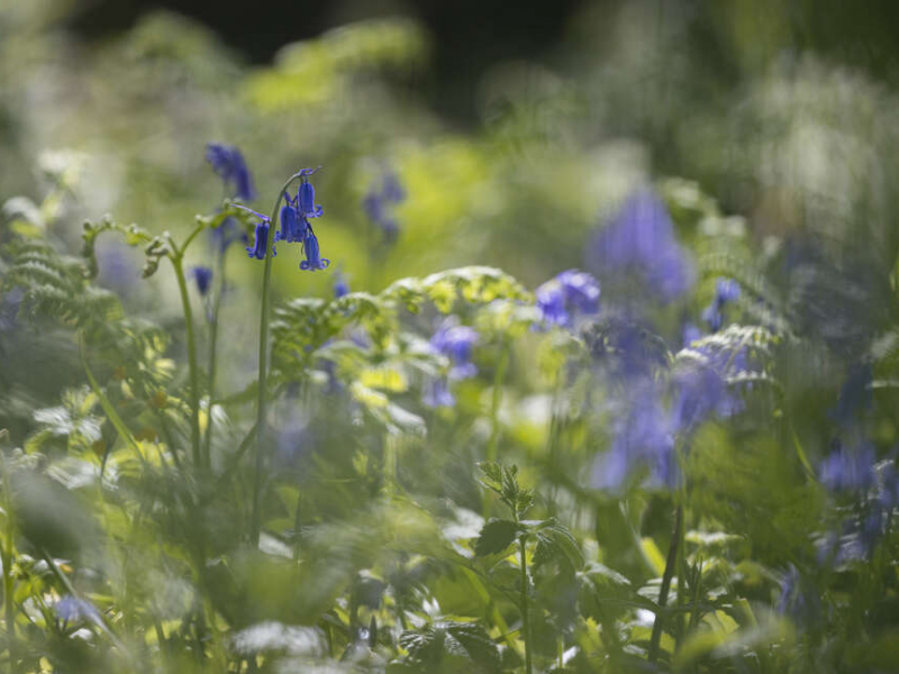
From the viewpoint of this photo, the green stem seen at [263, 365] is 29.4 inches away.
